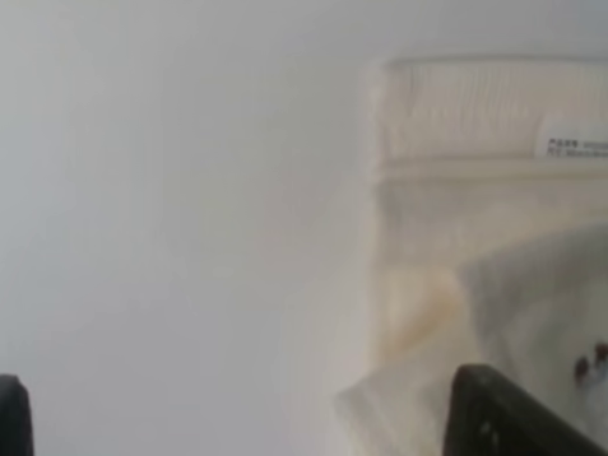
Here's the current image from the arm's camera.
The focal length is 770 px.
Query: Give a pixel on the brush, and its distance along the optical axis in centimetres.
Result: Brush not found.
